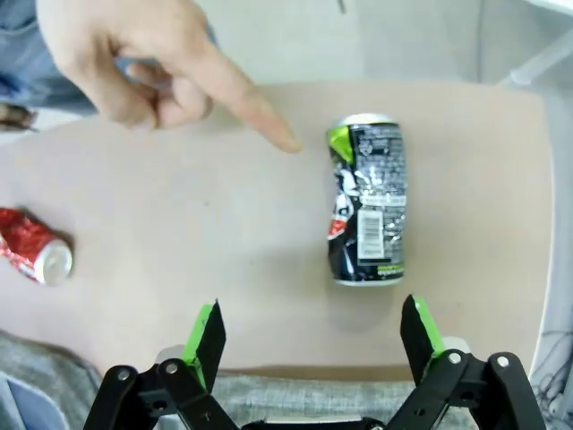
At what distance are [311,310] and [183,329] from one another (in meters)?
0.119

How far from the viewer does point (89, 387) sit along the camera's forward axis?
287 mm

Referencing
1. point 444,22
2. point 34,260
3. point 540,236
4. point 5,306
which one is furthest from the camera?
point 444,22

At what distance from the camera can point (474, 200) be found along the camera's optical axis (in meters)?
0.235

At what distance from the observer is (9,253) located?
0.260m

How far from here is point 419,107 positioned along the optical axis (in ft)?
0.781

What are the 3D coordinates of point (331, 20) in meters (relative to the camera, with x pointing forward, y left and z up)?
(1.069, -0.177, 0.762)

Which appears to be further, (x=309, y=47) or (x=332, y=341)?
(x=309, y=47)

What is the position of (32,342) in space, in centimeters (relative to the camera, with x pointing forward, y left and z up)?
(32.2, 33.4, -15.9)

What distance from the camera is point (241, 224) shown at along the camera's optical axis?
0.874ft

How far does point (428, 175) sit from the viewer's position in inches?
9.46

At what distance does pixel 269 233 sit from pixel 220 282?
60 mm

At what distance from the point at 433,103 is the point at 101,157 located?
307 millimetres

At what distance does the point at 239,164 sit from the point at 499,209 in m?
0.219

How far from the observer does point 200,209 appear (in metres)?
0.271

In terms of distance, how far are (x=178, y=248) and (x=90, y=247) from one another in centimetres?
10.6

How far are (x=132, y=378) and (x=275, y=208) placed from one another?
18.6 cm

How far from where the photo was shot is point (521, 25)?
941 millimetres

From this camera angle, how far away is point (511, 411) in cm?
6.4

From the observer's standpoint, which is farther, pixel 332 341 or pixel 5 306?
pixel 5 306

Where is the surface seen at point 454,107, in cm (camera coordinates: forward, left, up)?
(23.3, -13.8, 9.4)

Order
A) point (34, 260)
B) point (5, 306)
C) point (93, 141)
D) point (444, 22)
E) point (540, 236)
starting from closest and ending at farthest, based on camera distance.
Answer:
point (540, 236), point (34, 260), point (93, 141), point (5, 306), point (444, 22)

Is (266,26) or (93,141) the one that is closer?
(93,141)
